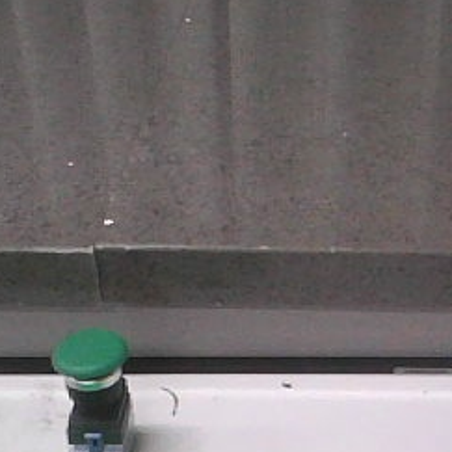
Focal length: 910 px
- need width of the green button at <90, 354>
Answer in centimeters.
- It measures about 3.7 cm.
